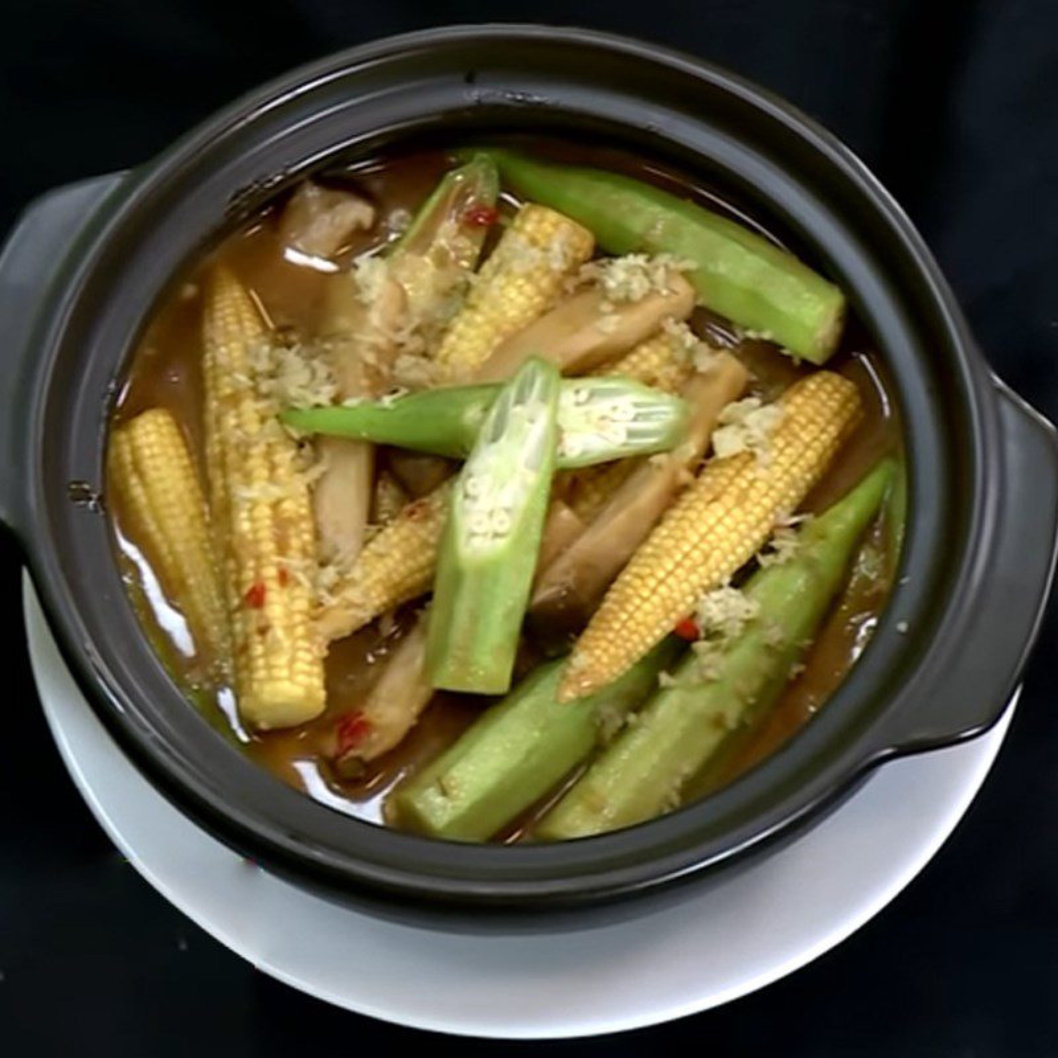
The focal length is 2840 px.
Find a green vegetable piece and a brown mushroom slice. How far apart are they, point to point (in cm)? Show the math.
Green vegetable piece: pixel (467, 407), depth ≈ 54.8 cm
Brown mushroom slice: pixel (355, 378), depth ≈ 56.5 cm
Difference across the image ≈ 2.4 cm
Depth difference = 56.5 − 54.8 = 1.7 cm
Straight-line distance = √(difference across the image² + depth difference²) = √(2.4² + 1.7²) = 2.9 cm
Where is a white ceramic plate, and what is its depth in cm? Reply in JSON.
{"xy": [548, 960], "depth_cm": 56.2}
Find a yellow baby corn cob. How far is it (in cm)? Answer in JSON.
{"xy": [258, 519], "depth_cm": 55.4}
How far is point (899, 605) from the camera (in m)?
0.54
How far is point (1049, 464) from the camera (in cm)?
54.2
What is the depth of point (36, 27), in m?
0.68
